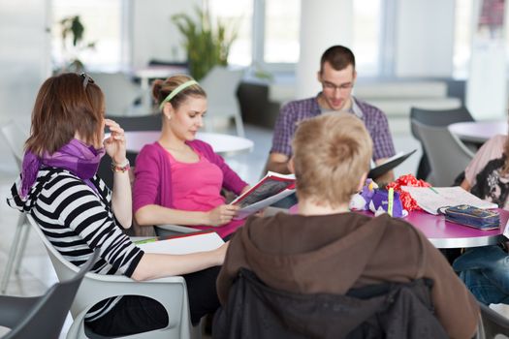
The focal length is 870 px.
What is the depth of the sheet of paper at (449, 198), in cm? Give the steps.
Edges: (402, 188), (497, 207)
True size ~ 35.2 cm
Apparent size = sqrt((497 - 402)**2 + (207 - 188)**2) = 97 px
Distance from the camera = focal length * true size / apparent size = 870 * 35.2 / 97 = 315.7 cm
